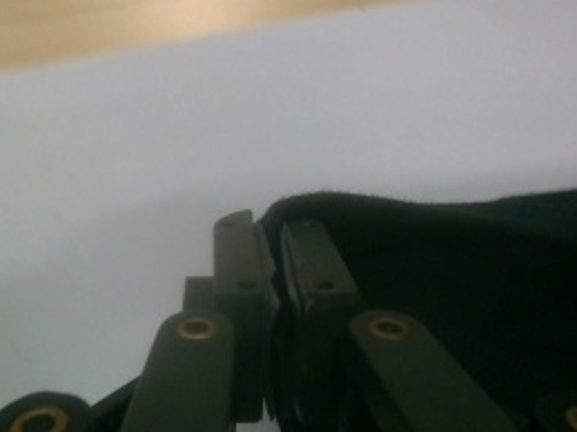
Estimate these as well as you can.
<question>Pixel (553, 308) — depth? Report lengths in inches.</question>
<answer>~5.6 in</answer>
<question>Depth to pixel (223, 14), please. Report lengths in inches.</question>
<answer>~9.4 in</answer>
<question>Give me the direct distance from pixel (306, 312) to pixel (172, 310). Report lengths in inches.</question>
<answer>~2.9 in</answer>
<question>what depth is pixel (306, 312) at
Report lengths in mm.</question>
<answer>~77 mm</answer>
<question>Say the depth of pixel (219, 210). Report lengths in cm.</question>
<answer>~16.0 cm</answer>
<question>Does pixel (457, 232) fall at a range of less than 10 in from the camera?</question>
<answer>yes</answer>
